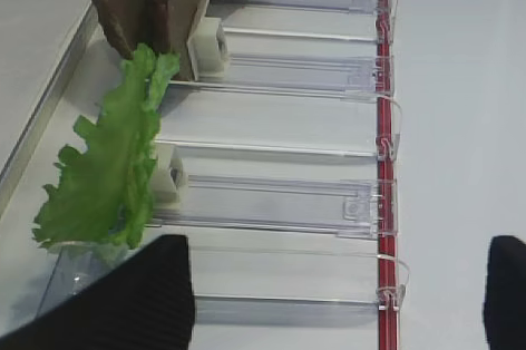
Question for the scene: gripper goes 10 centimeters ahead in its facing direction — is the lettuce at (111, 162) still beyond it?
Answer:
Yes
How much do the fingers need to go left or right to get in line with the lettuce at (111, 162)?
Answer:
Left 10.8 centimeters
